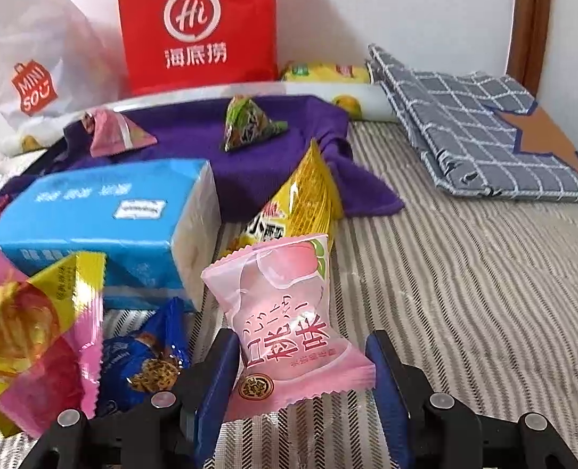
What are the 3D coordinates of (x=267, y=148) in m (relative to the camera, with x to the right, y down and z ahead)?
(-0.022, -0.088, 0.327)

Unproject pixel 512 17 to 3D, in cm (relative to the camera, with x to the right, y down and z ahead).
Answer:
(42.3, -43.2, 41.9)

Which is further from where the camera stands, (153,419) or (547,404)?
(547,404)

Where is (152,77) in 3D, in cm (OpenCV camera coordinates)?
(-20.7, -23.8, 42.3)

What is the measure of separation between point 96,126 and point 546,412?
0.465 m

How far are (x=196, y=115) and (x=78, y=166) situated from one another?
0.530 feet

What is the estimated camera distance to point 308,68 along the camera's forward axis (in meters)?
0.456

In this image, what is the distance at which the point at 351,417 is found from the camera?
12.8 cm

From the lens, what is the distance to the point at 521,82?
0.468 m

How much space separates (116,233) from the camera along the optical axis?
143 mm

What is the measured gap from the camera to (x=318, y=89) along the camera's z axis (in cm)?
39.4

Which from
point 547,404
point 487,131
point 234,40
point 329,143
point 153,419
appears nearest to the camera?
point 153,419

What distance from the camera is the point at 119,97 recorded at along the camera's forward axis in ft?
1.489

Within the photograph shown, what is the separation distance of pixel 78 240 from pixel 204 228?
0.244 ft

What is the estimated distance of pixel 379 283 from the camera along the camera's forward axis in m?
0.192

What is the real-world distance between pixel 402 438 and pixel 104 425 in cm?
7.2

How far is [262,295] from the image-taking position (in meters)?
0.115

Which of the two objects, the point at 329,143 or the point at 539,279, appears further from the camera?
the point at 329,143

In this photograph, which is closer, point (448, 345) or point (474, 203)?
point (448, 345)

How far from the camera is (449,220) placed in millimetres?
242

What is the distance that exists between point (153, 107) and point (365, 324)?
1.226 feet

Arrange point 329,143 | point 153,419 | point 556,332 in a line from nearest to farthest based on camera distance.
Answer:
point 153,419, point 556,332, point 329,143

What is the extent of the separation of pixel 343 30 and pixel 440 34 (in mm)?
180
